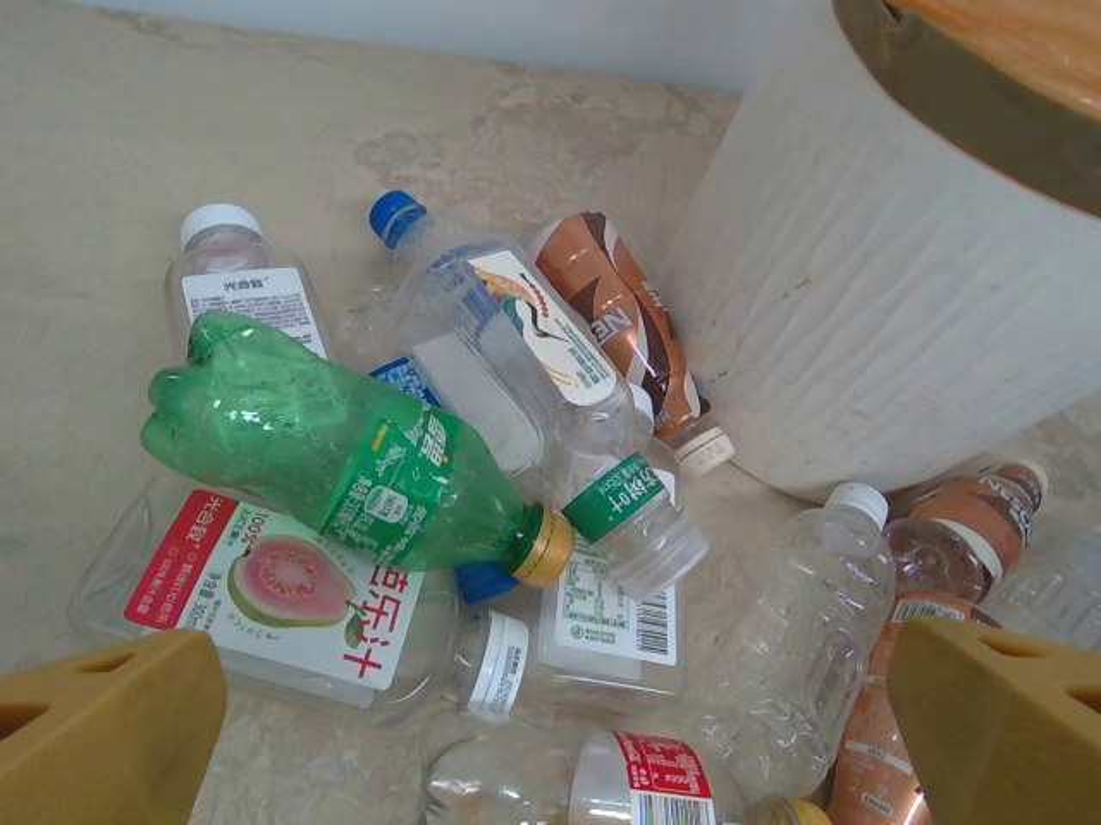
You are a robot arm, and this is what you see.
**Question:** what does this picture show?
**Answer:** A pile of empty plastic drink bottles lying next to a large white bin, with two yellowish gripper fingers at the bottom corners.

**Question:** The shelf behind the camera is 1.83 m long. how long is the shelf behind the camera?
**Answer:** The shelf is 1.83 m long.

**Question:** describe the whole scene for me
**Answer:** Several plastic bottles, some clear, one green and some brown-wrapped, are jumbled together on a beige, stained surface. A big whitish bin with a ribbed side stands at the upper right, and a pale wall runs along the top. Tan gripper fingers stick in from both lower corners.

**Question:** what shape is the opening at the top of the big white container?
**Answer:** It looks round.

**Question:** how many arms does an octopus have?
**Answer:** An octopus has eight arms.

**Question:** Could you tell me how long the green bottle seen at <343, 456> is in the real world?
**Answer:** 5.6 inches.

